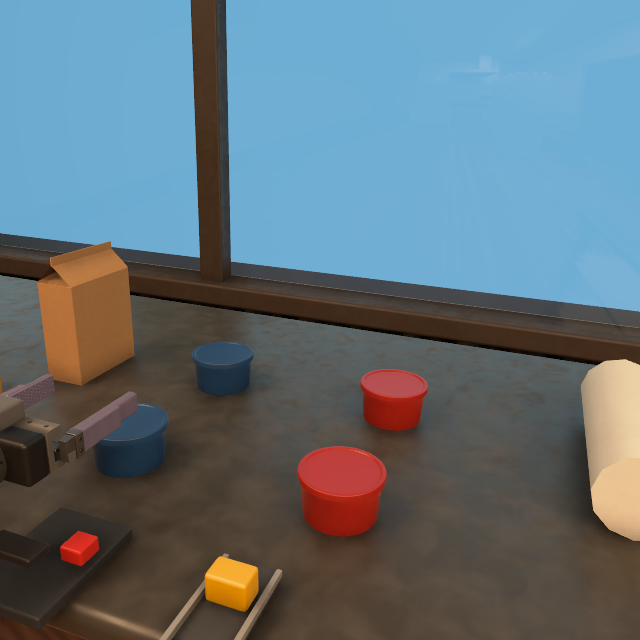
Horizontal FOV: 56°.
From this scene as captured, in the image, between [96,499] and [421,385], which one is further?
[421,385]

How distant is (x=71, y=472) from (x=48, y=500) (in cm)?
6.0

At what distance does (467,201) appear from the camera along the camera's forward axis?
1.49 meters

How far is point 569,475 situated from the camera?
0.82 meters

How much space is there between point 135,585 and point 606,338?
3.664 feet

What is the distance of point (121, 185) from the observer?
5.967ft

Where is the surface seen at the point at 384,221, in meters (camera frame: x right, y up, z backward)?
(0.167, 0.256, -1.574)

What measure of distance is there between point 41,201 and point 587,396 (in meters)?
1.73

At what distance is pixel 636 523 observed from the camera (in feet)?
2.27

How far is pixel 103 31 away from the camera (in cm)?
168.7

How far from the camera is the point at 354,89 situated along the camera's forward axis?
1500mm

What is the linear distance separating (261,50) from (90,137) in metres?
0.61

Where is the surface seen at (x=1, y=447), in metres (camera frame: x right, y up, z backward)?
(-0.303, -0.121, -0.577)

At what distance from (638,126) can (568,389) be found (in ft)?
2.11

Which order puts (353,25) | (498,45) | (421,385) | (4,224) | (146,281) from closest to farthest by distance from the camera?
1. (421,385)
2. (498,45)
3. (353,25)
4. (146,281)
5. (4,224)

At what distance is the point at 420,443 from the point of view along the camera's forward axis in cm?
88.9

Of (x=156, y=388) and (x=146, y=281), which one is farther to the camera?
(x=146, y=281)

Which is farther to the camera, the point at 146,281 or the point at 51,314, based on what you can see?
the point at 146,281

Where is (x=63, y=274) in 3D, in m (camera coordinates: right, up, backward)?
(-0.415, 0.074, -0.983)

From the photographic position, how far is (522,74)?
1.36m

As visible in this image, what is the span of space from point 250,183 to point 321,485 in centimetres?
115.4

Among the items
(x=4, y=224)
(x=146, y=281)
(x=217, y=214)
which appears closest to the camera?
(x=217, y=214)

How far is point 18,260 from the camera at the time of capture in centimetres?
185.8
